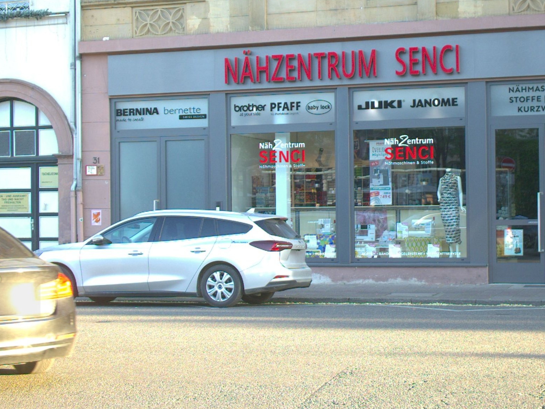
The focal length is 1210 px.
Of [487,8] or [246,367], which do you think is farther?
[487,8]

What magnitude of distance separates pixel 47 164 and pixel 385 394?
1623 cm

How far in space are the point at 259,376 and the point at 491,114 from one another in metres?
11.9

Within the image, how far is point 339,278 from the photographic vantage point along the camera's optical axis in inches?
859

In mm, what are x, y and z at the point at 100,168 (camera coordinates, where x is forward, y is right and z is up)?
(23434, -3338, 697)

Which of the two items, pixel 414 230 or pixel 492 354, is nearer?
pixel 492 354

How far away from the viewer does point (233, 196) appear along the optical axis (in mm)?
22599

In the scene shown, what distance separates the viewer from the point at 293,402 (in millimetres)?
8716

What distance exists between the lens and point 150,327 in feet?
47.4

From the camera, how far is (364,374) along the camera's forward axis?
10.0m

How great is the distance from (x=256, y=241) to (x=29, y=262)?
8722 mm

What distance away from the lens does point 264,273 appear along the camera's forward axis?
17688 mm

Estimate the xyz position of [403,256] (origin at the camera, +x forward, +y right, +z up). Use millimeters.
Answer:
(21784, 2372, -937)

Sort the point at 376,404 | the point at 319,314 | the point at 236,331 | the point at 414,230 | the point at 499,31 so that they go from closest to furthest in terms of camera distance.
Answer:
the point at 376,404
the point at 236,331
the point at 319,314
the point at 499,31
the point at 414,230

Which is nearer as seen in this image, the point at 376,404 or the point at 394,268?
the point at 376,404

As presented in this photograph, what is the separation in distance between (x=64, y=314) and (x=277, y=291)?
8520 mm

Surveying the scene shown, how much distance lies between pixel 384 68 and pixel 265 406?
44.5ft

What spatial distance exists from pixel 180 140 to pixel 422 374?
1373 cm

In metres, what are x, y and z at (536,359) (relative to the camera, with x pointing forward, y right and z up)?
(10.67, 2.34, -1.37)

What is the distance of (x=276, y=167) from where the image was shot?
83.7 ft

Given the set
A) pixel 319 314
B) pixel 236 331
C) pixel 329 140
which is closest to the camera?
pixel 236 331

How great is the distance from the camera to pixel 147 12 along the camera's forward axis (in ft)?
76.1

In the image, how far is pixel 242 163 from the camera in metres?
23.1
